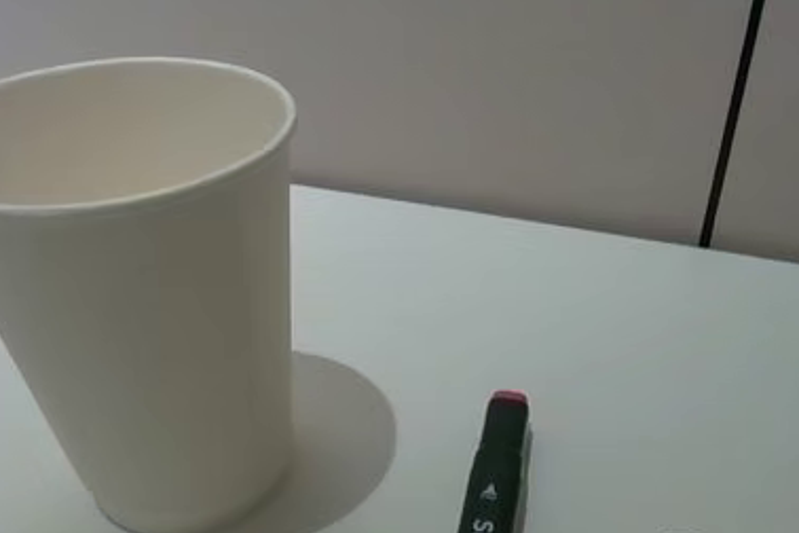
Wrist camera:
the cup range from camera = 7.7 inches
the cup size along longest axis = 4.9 inches
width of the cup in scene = 3.1 inches
